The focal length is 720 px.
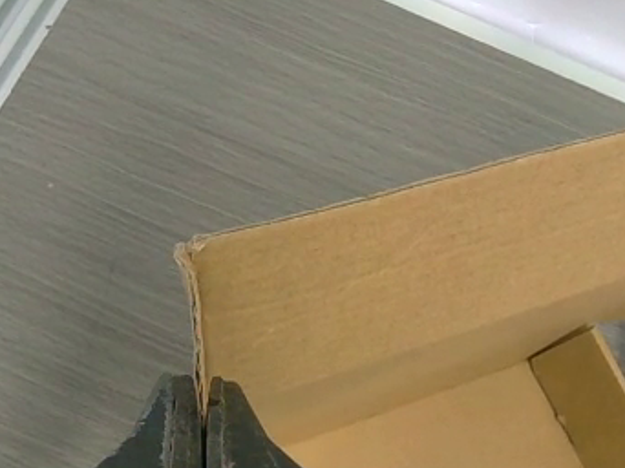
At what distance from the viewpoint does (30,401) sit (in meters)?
0.384

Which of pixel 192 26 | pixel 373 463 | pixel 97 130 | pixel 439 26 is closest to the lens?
pixel 373 463

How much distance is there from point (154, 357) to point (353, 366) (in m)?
0.266

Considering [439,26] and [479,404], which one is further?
[439,26]

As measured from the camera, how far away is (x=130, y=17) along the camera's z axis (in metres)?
0.507

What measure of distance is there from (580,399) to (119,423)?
10.52 inches

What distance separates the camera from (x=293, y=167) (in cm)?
48.8

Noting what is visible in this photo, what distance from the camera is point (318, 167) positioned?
0.493 metres

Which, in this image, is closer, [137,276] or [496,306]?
[496,306]

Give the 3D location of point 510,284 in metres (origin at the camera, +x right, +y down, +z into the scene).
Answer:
(0.047, 0.013, 0.181)

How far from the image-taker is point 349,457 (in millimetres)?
412

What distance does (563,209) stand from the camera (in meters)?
0.177

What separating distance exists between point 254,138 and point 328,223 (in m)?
0.349

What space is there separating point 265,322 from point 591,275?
0.089 metres

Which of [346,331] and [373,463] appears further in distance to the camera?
[373,463]

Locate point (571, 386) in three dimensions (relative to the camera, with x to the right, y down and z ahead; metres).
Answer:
(0.151, 0.090, 0.436)

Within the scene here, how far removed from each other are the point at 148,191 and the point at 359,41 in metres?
0.197

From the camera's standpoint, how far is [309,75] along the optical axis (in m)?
0.522

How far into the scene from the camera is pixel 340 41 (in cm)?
54.0

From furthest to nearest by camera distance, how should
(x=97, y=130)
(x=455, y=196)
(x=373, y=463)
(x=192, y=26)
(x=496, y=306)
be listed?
1. (x=192, y=26)
2. (x=97, y=130)
3. (x=373, y=463)
4. (x=496, y=306)
5. (x=455, y=196)

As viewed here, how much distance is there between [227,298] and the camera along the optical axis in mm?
147

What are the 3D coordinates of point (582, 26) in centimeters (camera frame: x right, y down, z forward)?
(19.9, -15.3, 58.4)

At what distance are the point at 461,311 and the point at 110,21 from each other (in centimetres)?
40.5
